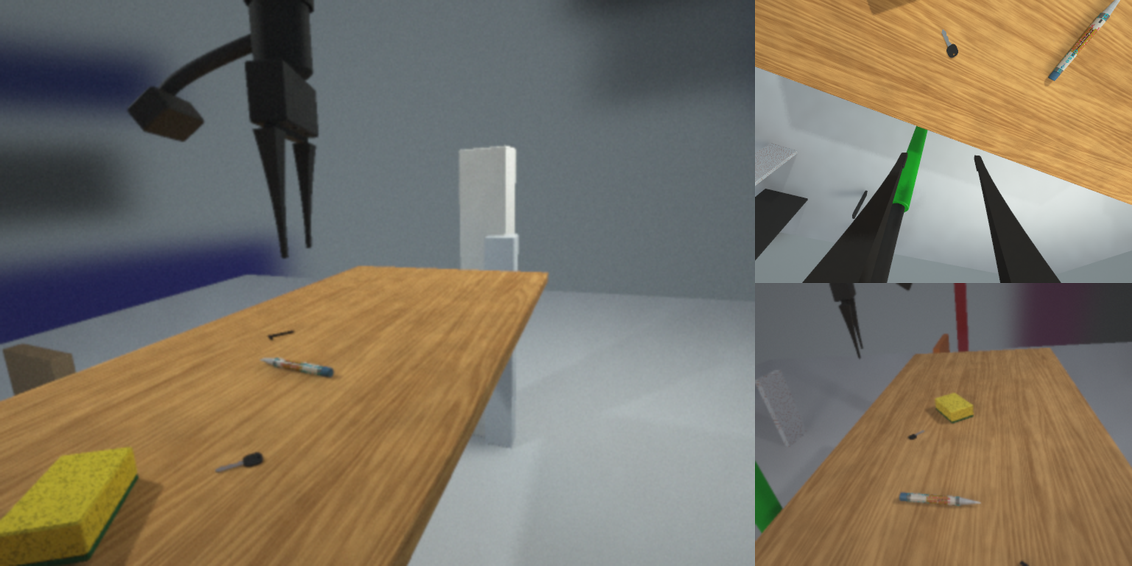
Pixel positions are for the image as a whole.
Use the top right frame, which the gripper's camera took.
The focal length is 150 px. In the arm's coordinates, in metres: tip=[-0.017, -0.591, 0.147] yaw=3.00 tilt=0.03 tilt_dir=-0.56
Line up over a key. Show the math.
Key: at (951, 46)
Spot straight below the gripper: (946, 89)
Gap right in the picture ≈ 0.005 m
Gap up in the picture ≈ 0.083 m
Picture right, in the arm's axes = (cos(yaw), sin(yaw)) = (cos(3.00), sin(3.00)) = (-0.990, 0.141)
Picture up, in the arm's axes = (-sin(yaw), cos(yaw)) = (-0.141, -0.990)
Move = gap right * picture right + gap up * picture up = 0.005 * (-0.990, 0.141) + 0.083 * (-0.141, -0.990) = (-0.017, -0.081) m
New position = tip + move = (-0.017, -0.591) + (-0.017, -0.081) = (-0.034, -0.672) m
Distance to move = sqrt((-0.017)^2 + (-0.081)^2) = 0.083 m
Lined up already (within 0.02 m)? 0.083 >= 0.02, so no
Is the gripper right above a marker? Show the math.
Marker: at (1083, 41)
Spot straight below the gripper: (946, 89)
Gap right in the picture ≈ 0.241 m
Gap up in the picture ≈ 0.102 m
Picture right, in the arm's axes = (cos(yaw), sin(yaw)) = (cos(3.00), sin(3.00)) = (-0.990, 0.141)
Picture up, in the arm's axes = (-sin(yaw), cos(yaw)) = (-0.141, -0.990)
Move = gap right * picture right + gap up * picture up = 0.241 * (-0.990, 0.141) + 0.102 * (-0.141, -0.990) = (-0.253, -0.067) m
New position = tip + move = (-0.017, -0.591) + (-0.253, -0.067) = (-0.270, -0.658) m
Distance to move = sqrt((-0.253)^2 + (-0.067)^2) = 0.262 m
Lined up (within 0.02 m)? 0.262 >= 0.02, so no
